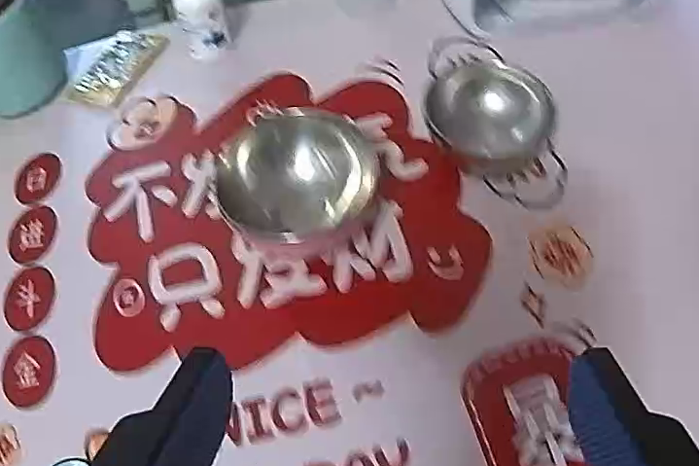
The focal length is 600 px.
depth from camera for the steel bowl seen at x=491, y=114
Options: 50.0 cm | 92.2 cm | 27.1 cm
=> 50.0 cm
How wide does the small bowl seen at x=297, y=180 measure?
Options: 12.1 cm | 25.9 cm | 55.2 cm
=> 12.1 cm
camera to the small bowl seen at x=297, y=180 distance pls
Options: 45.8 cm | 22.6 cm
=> 45.8 cm
